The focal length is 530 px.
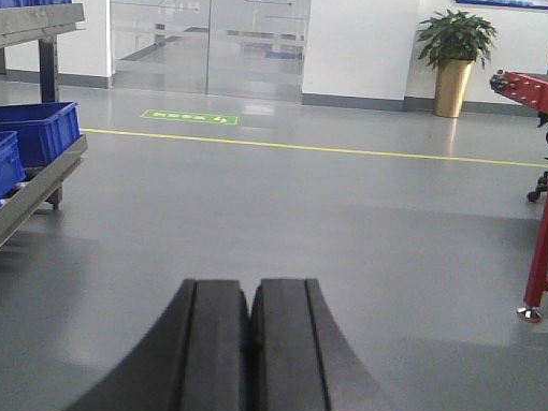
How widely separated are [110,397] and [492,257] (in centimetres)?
237.4

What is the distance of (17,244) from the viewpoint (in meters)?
1.972

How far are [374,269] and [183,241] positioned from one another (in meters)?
0.752

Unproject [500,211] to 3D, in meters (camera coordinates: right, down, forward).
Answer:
(1.135, 0.027, 2.741)

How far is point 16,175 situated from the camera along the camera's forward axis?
165.5 centimetres

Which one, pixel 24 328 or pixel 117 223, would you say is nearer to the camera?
pixel 24 328

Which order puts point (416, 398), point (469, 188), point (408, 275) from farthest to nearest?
1. point (469, 188)
2. point (408, 275)
3. point (416, 398)

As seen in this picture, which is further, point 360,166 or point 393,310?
point 360,166

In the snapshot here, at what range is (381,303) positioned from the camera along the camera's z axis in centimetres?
185.7

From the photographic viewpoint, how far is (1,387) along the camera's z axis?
4.353ft

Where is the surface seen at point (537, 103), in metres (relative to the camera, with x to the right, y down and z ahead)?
(0.903, -0.353, 1.847)

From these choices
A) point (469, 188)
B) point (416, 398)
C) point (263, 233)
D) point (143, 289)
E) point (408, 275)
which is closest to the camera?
point (416, 398)

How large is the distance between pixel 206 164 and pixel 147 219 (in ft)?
2.647

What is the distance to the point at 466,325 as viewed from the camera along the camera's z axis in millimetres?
1786

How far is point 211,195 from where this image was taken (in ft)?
8.436

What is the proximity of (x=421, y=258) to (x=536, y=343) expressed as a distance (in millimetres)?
552

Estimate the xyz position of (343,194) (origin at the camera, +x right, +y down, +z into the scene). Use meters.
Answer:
(0.361, -0.058, 2.753)

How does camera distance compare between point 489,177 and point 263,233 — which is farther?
point 489,177

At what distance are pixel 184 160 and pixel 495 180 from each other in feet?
6.001

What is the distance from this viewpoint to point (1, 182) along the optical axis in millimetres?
1552

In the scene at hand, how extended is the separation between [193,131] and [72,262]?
1892 mm

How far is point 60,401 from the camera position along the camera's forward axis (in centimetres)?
130.8

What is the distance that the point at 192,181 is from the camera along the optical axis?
8.920 ft
